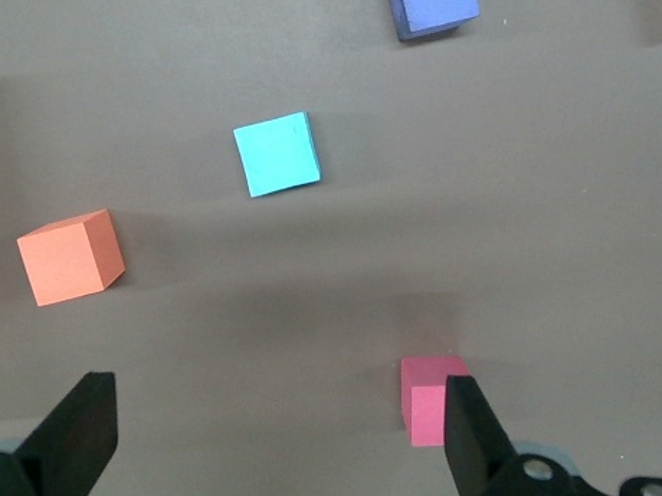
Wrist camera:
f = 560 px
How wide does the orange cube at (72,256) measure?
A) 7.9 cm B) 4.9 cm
A) 7.9 cm
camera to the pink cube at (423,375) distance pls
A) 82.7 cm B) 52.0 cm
B) 52.0 cm
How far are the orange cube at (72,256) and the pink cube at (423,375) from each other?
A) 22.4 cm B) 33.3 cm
B) 33.3 cm
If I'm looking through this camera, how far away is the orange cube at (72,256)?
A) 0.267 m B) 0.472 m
B) 0.472 m
